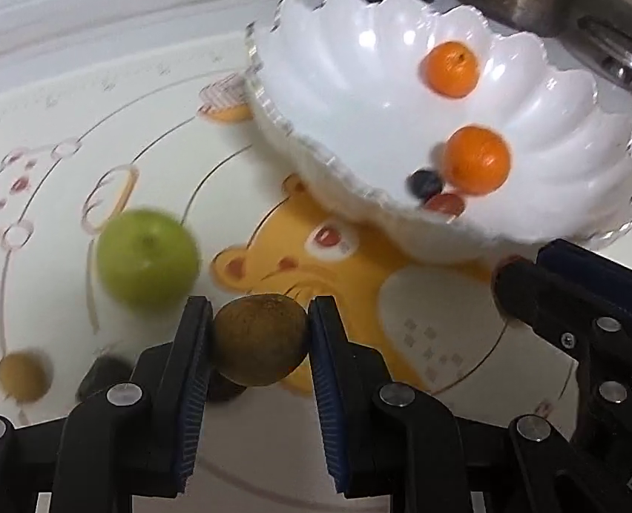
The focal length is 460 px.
the brown round fruit at pixel <262, 351> z distance from camera (cm) ... 11
depth separation the green apple at pixel <147, 258> to point <625, 18> (cm) ... 37
farther from viewpoint the small brown fruit at pixel <22, 373> vs the bowl at pixel <340, 76> ... bowl
lens-to-point <383, 13> distance (cm) ... 35
